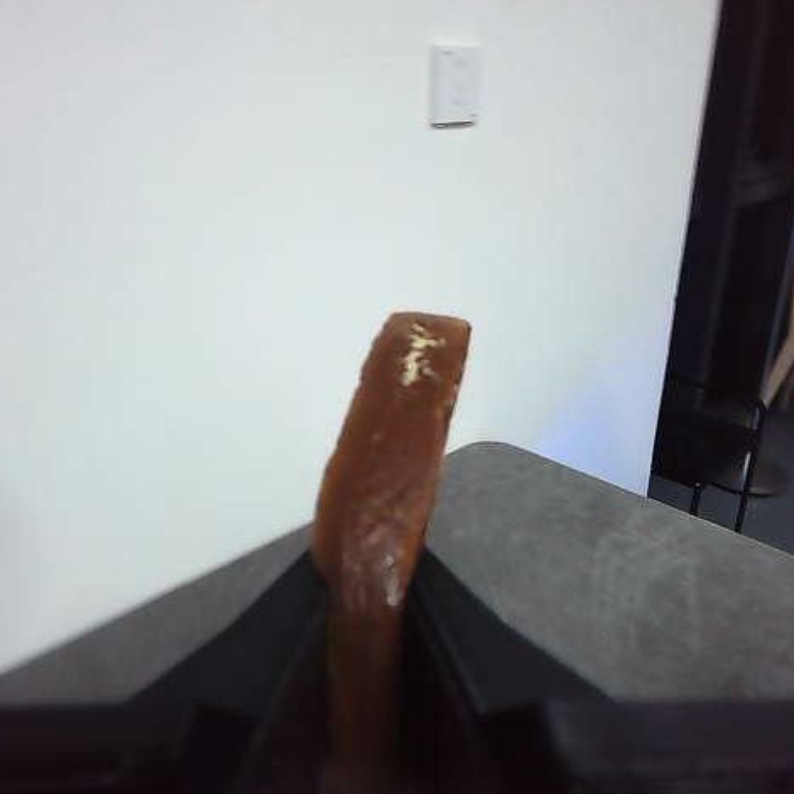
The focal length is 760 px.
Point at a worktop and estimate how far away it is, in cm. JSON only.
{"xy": [624, 571], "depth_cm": 89.3}
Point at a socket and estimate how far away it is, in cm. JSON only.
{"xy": [455, 81], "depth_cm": 94.6}
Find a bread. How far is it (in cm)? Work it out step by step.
Location: (396, 419)
Edges: (312, 551), (416, 565)
Span in the image = √((416 − 312)² + (565 − 551)²) = 105 px
True span ≈ 1.5 cm
Depth = focal length × true span ÷ span in the image = 760 × 1.5 ÷ 105 = 10.9 cm
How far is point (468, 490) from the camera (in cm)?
108.1
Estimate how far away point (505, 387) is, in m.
1.25
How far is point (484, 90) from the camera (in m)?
0.99
